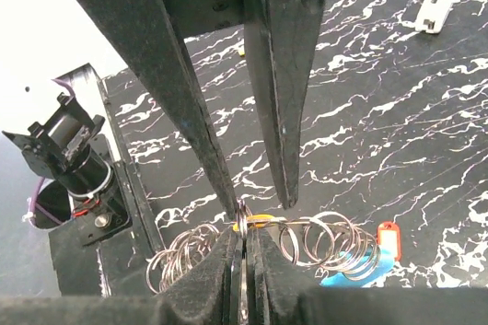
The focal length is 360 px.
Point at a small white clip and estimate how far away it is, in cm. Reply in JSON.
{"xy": [432, 16], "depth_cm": 54.2}
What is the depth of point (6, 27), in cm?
61.3
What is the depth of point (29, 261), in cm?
47.0
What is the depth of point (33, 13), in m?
0.616
